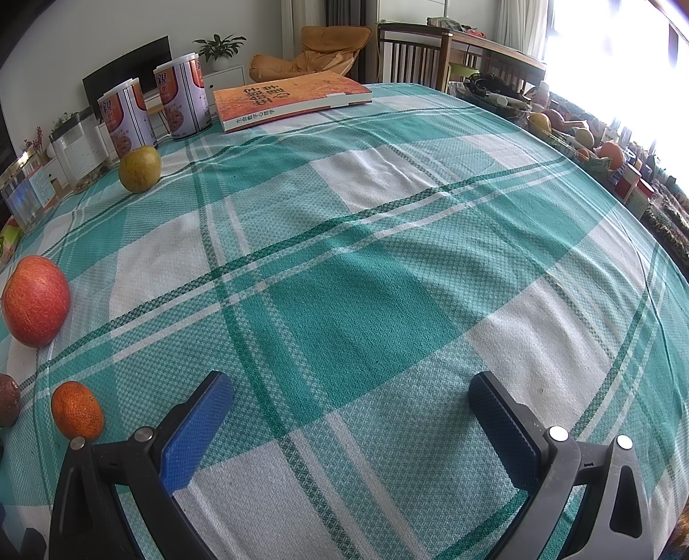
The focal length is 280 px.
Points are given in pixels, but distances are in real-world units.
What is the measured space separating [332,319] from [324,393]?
0.035 meters

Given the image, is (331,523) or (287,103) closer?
(331,523)

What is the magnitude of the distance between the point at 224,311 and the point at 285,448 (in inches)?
2.92

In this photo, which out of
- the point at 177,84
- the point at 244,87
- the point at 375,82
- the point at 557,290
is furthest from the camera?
the point at 375,82

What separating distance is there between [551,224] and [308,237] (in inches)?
7.43

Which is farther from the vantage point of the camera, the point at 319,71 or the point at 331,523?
the point at 319,71

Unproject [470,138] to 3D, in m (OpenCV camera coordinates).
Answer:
(0.144, -0.166, 0.270)

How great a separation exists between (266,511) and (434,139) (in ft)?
1.054

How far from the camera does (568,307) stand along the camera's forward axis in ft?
0.422

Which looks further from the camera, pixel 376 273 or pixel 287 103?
pixel 287 103

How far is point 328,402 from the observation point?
0.105m

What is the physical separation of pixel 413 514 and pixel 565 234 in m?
0.219

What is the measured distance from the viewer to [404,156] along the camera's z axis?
0.746 ft

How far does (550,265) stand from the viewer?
0.489 ft

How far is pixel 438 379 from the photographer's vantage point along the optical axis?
4.30 inches

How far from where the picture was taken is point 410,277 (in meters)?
0.143

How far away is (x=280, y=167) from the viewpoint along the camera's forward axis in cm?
21.7

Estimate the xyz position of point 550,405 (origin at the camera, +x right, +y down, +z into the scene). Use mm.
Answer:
(97, 58, 95)

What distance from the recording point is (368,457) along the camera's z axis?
0.090 meters

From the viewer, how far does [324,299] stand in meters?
0.136

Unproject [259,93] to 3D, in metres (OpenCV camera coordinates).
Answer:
(-0.121, -0.267, 0.320)

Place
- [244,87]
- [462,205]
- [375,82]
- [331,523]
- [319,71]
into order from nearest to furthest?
[331,523] → [462,205] → [244,87] → [319,71] → [375,82]

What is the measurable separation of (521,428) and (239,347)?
0.387ft
